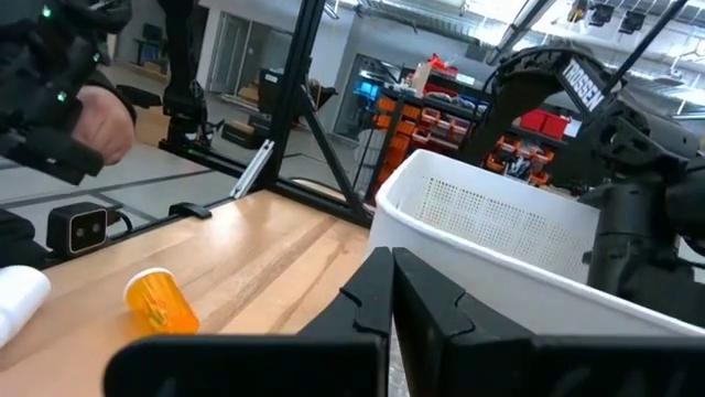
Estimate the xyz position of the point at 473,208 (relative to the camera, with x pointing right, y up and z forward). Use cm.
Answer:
(12.3, -0.9, 37.0)

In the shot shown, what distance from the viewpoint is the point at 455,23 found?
13.876 feet

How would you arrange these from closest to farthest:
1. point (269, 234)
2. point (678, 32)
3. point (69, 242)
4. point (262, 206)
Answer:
point (69, 242) → point (269, 234) → point (262, 206) → point (678, 32)

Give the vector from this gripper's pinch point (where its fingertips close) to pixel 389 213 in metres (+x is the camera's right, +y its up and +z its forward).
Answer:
(0.001, 0.014, 0.006)

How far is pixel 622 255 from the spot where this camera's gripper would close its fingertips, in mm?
266

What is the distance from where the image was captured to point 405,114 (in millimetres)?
2413

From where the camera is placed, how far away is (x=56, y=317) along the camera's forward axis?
298 millimetres

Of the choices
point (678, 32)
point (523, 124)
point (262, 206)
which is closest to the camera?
point (262, 206)

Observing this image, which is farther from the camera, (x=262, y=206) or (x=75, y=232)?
(x=262, y=206)

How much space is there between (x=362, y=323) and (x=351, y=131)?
496.8 centimetres

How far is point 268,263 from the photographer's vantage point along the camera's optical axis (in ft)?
1.600

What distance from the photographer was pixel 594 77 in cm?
38.7

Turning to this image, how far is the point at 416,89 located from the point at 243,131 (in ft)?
6.435

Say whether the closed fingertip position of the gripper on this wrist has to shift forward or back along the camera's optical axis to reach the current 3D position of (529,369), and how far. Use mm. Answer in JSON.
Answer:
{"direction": "back", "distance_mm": 75}

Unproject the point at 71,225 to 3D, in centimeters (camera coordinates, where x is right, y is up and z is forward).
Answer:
(-28.4, -2.6, 35.0)

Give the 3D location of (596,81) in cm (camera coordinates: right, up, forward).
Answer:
(26.5, 13.0, 38.4)

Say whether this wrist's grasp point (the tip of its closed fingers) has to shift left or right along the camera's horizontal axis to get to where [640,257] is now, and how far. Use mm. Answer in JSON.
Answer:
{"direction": "right", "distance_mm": 213}

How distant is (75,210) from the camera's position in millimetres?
359

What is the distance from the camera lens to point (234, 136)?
3.682 m

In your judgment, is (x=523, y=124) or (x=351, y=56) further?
(x=351, y=56)

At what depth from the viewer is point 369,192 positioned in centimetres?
262.7

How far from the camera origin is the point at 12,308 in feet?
0.847

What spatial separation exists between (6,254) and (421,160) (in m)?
0.423

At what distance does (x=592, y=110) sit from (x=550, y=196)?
114 mm

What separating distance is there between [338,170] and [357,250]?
196 millimetres

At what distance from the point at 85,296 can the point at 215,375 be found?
1.265 feet
